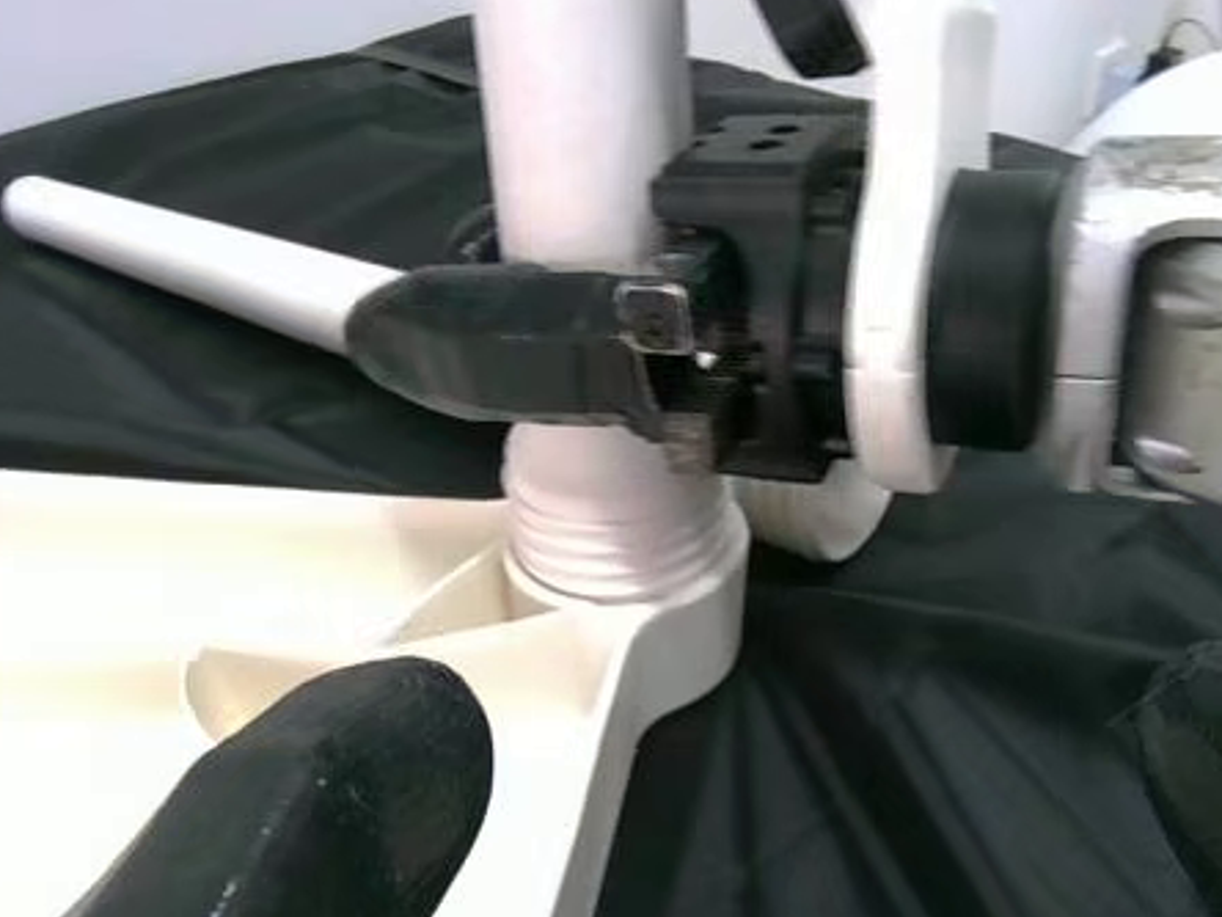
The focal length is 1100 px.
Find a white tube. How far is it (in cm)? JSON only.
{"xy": [287, 287], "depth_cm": 29.6}
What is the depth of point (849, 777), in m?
0.228
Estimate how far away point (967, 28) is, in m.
0.162
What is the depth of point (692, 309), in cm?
16.6
